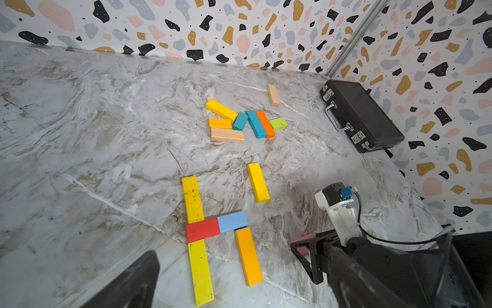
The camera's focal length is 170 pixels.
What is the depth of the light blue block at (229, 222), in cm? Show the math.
True size ≈ 5.8 cm
Edge pixels: (219, 225), (246, 218)
Size in the image = √((246 - 219)² + (225 - 218)²) = 28 px
Distance = focal length · true size / size in the image = 170 · 5.8 / 28 = 35.2 cm
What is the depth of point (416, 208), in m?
0.564
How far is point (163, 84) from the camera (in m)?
0.486
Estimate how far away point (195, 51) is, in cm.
58.7
